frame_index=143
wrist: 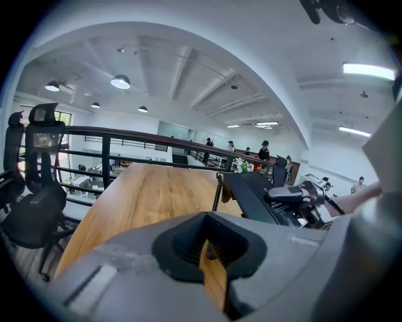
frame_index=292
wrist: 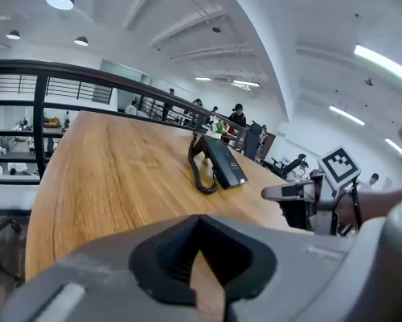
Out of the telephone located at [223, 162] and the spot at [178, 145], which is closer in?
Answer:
The telephone located at [223, 162].
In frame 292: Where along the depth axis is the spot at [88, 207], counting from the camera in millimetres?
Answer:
138 millimeters.
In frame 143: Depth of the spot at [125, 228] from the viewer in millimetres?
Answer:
195 millimeters.
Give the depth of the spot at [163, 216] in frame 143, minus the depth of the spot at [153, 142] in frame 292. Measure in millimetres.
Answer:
-166 millimeters.
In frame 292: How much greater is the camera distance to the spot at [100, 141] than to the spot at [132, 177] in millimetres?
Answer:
58 millimeters.
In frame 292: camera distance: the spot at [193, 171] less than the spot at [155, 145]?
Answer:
Yes.
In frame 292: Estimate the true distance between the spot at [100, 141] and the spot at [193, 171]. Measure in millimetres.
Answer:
312 millimeters.
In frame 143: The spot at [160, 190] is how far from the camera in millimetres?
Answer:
468 millimeters.
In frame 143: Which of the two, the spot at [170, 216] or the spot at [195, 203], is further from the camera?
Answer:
The spot at [195, 203].
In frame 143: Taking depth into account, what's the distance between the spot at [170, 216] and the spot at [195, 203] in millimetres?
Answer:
141 millimeters.
